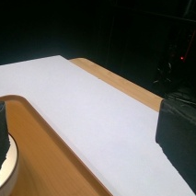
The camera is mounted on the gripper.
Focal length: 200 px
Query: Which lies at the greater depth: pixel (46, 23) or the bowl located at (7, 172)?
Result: pixel (46, 23)
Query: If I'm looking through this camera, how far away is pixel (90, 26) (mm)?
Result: 1310 millimeters
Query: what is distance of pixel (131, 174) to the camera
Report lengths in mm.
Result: 293 millimeters
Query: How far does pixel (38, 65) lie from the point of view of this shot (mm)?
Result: 578 millimeters
